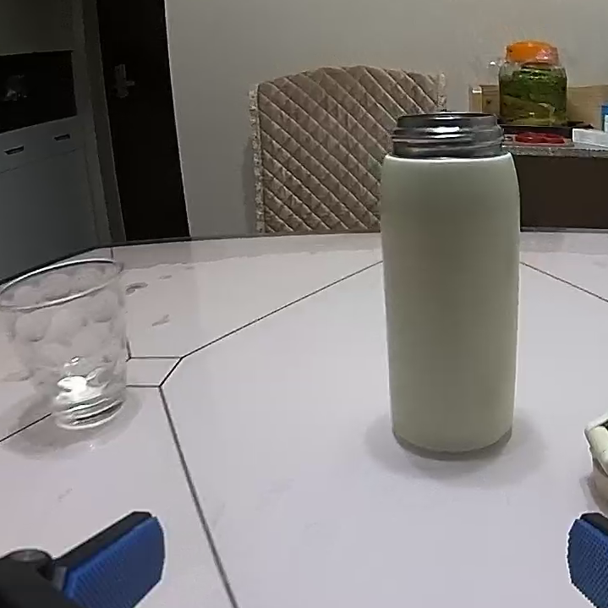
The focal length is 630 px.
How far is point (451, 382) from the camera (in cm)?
29.8
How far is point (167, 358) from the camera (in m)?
0.442
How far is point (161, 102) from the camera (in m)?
2.814
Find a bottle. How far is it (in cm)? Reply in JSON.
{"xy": [448, 176], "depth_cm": 25.8}
